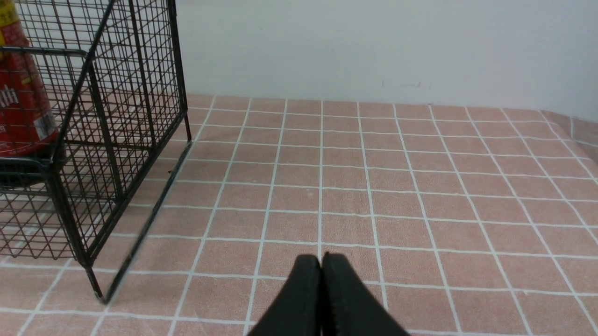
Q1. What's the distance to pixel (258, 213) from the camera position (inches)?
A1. 15.0

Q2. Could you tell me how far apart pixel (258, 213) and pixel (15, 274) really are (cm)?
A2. 18.9

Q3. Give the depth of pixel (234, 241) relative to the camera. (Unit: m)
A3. 0.350

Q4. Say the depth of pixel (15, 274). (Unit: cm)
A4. 31.5

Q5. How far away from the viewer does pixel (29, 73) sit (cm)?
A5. 30.5

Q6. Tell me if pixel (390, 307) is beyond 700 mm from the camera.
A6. No

